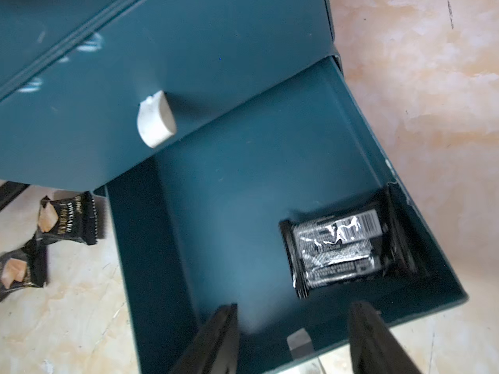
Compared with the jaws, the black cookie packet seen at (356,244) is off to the right.
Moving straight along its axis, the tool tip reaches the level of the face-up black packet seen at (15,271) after fourteen centimetres.
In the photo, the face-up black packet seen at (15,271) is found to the left of the gripper.
